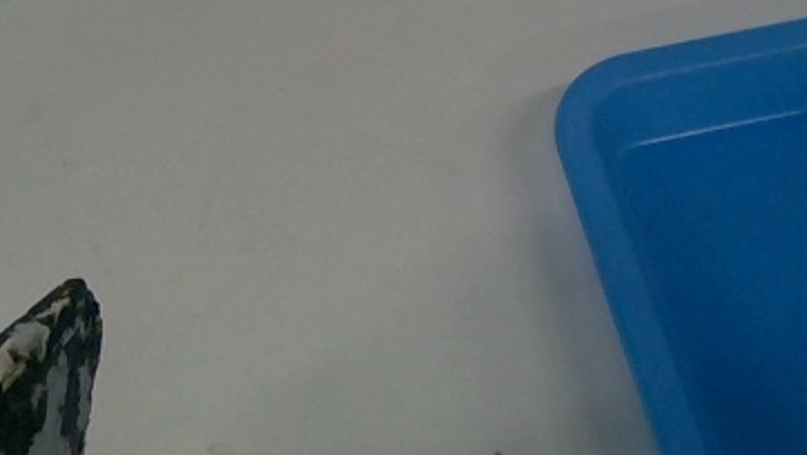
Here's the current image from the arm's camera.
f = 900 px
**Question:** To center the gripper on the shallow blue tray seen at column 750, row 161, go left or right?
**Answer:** right

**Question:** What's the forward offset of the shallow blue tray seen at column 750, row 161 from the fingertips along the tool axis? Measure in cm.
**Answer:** 20.6 cm

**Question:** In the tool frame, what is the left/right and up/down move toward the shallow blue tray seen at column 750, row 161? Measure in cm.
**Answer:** 12.5 cm right, then 12.1 cm down

